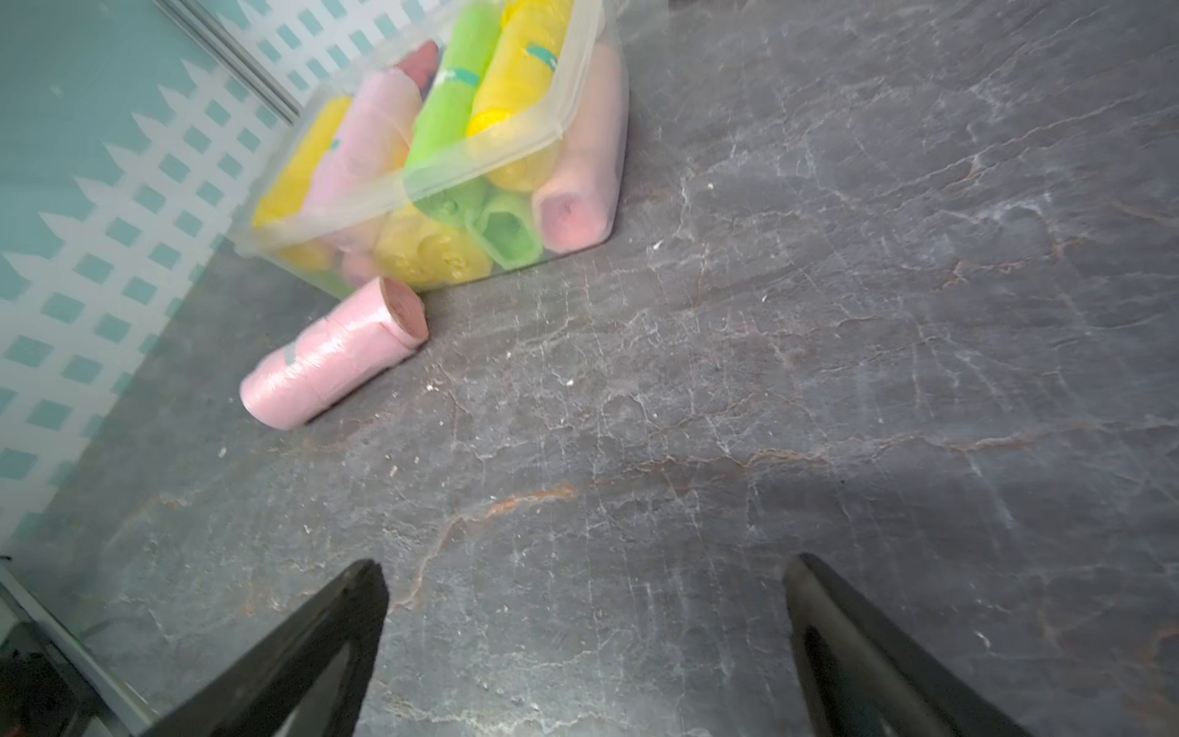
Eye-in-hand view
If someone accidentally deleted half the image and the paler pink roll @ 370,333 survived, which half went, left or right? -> right
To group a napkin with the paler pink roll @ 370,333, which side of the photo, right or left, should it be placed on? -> left
